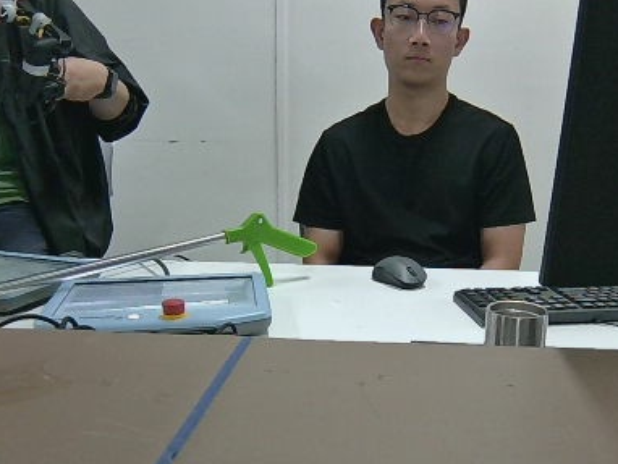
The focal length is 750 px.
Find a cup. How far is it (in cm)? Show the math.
Location: (513, 324)
Edges: (486, 324), (547, 324)
Apparent span = 547 − 486 = 61 px
Real span ≈ 5.6 cm
Depth = focal length × real span / apparent span = 750 × 5.6 / 61 = 68.9 cm
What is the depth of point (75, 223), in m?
1.674
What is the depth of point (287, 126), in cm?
245.9
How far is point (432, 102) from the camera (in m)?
1.532
